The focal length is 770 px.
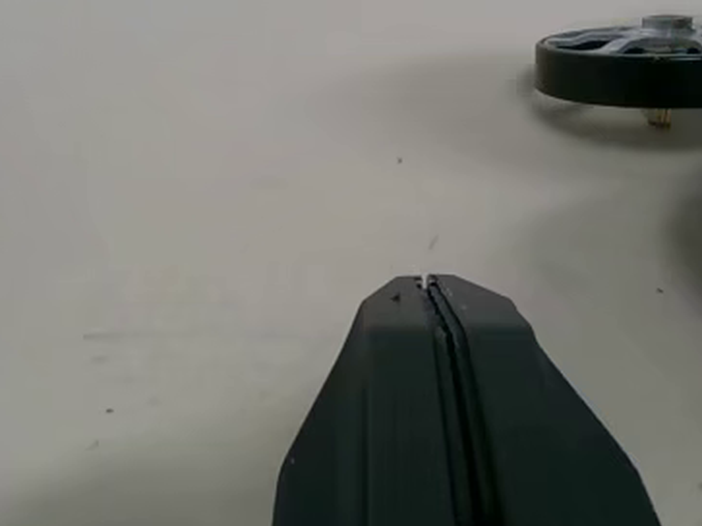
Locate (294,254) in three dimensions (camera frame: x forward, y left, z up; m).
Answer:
(0.185, 0.013, 0.002)

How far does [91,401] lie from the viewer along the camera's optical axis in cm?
15.0

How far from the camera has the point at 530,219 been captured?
19.8 cm

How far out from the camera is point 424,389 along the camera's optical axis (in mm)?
70

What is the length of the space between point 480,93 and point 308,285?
110 mm

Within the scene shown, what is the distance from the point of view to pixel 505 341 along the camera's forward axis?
0.075 metres

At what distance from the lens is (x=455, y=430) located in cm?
6.6

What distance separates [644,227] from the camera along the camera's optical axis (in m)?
0.194

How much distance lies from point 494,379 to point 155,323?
112 millimetres

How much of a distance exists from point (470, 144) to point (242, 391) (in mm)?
112

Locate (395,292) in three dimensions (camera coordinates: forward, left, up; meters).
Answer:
(0.088, -0.005, -0.003)

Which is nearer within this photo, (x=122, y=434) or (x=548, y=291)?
(x=122, y=434)

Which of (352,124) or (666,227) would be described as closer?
(666,227)

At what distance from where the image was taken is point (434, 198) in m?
0.205

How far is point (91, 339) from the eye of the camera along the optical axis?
0.536 ft

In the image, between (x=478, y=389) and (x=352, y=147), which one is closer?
(x=478, y=389)

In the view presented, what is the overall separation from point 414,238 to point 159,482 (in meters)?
0.087

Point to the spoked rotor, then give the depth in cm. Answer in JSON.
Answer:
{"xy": [666, 64], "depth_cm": 20.7}
